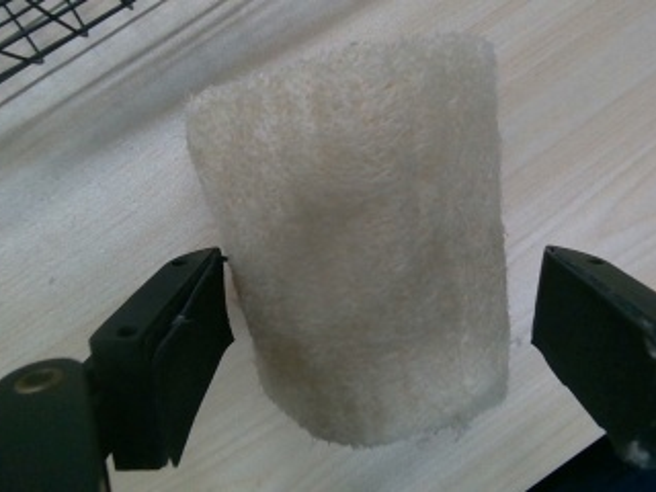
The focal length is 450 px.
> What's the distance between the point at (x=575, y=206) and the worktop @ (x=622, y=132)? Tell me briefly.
Best guess: 2.9 cm.
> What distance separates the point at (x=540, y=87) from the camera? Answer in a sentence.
It's about 13.8 cm away.
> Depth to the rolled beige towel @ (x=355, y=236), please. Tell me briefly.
6.4 cm.
